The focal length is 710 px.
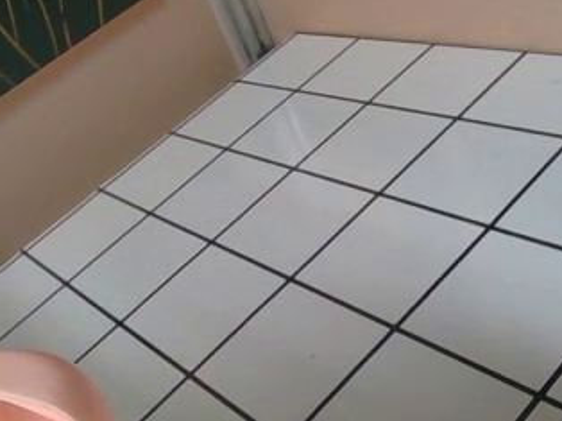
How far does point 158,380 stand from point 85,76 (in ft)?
1.380

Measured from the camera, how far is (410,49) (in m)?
0.712

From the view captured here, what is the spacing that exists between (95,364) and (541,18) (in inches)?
17.69

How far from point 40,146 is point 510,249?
51.5 cm

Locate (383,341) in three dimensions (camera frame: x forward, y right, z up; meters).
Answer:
(0.429, 0.063, -0.080)

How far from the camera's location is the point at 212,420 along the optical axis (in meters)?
0.429

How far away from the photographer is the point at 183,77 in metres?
0.857

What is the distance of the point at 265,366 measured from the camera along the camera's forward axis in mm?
448

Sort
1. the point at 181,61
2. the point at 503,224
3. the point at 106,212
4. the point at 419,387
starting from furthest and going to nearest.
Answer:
the point at 181,61
the point at 106,212
the point at 503,224
the point at 419,387

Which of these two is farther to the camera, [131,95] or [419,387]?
[131,95]

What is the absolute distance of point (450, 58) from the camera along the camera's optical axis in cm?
67.0

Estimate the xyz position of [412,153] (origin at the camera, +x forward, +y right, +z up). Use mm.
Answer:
(573, 104, 44)

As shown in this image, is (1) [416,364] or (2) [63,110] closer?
(1) [416,364]

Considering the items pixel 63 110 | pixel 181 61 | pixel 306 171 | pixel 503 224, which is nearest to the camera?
pixel 503 224

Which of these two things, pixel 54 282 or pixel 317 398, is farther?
pixel 54 282

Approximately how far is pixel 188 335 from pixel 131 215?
7.81 inches

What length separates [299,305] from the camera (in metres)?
0.483

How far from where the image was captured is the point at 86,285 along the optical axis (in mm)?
600

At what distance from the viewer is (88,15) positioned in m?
0.769

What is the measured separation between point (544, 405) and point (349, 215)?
223mm

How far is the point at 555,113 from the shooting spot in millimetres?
545

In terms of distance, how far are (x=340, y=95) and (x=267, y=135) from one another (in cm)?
8.0

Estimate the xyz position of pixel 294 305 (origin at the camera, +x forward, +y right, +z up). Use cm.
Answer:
(48.5, 0.9, -6.6)
